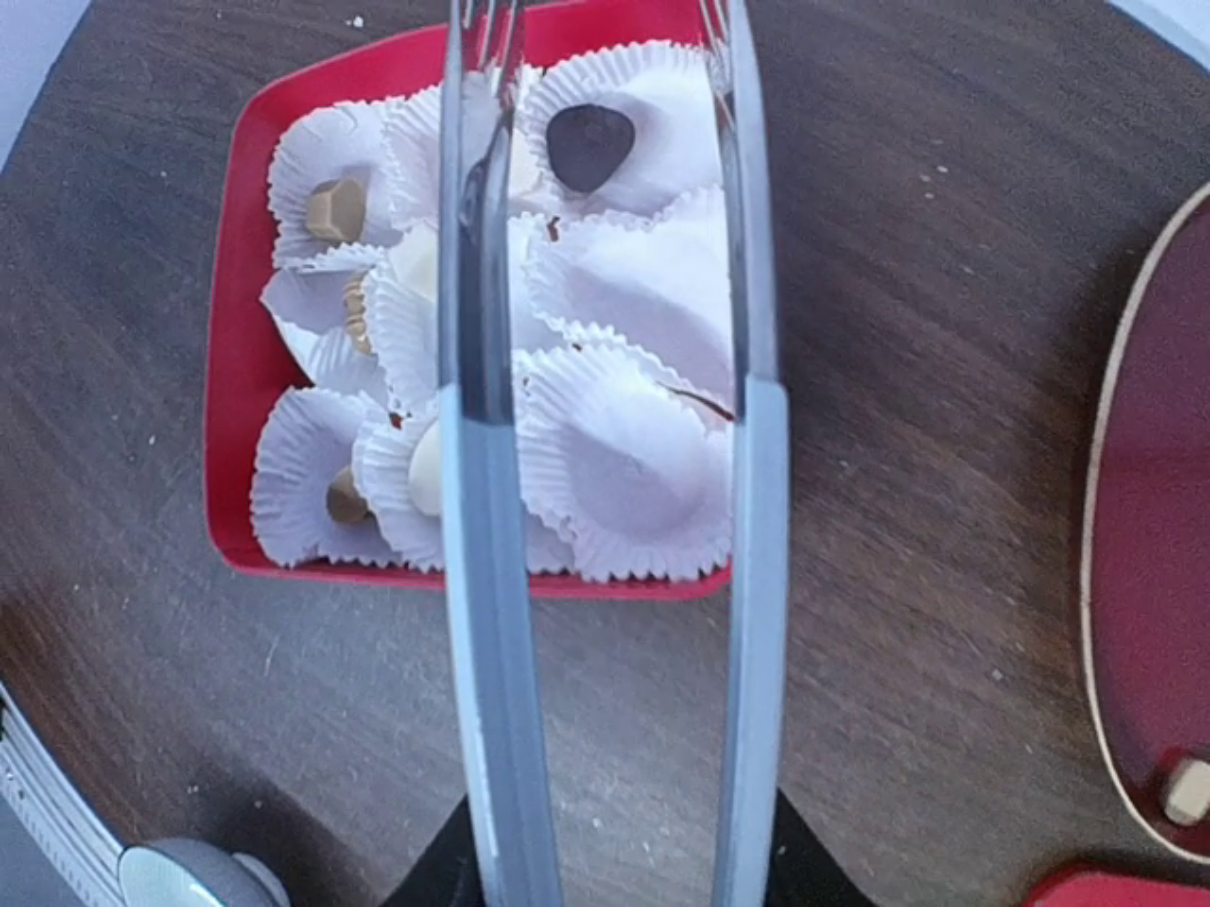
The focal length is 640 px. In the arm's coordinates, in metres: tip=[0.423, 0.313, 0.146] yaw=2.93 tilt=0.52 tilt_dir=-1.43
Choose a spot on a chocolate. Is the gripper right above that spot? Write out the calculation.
Chocolate: pixel (590, 136)
Spot straight below the gripper: (694, 629)
Offset right in the picture ≈ -0.028 m
Offset up in the picture ≈ 0.172 m
Picture right, in the arm's axes = (cos(yaw), sin(yaw)) = (cos(2.93), sin(2.93)) = (-0.978, 0.210)
Picture up, in the arm's axes = (-sin(yaw), cos(yaw)) = (-0.210, -0.978)
Move = offset right * picture right + offset up * picture up = -0.028 * (-0.978, 0.210) + 0.172 * (-0.210, -0.978) = (-0.009, -0.174) m
Goal = tip + move = (0.423, 0.313) + (-0.009, -0.174) = (0.414, 0.139) m
Distance to move = sqrt((-0.009)^2 + (-0.174)^2) = 0.174 m
Lined up (within 0.02 m)? 0.174 >= 0.02, so no
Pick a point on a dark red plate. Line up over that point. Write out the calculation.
Dark red plate: pixel (1144, 558)
Spot straight below the gripper: (694, 629)
Offset right in the picture ≈ 0.175 m
Offset up in the picture ≈ 0.016 m
Picture right, in the arm's axes = (cos(yaw), sin(yaw)) = (cos(2.93), sin(2.93)) = (-0.978, 0.210)
Picture up, in the arm's axes = (-sin(yaw), cos(yaw)) = (-0.210, -0.978)
Move = offset right * picture right + offset up * picture up = 0.175 * (-0.978, 0.210) + 0.016 * (-0.210, -0.978) = (-0.175, 0.021) m
Goal = tip + move = (0.423, 0.313) + (-0.175, 0.021) = (0.248, 0.334) m
Distance to move = sqrt((-0.175)^2 + 0.021^2) = 0.176 m
Lined up already (within 0.02 m)? 0.176 >= 0.02, so no
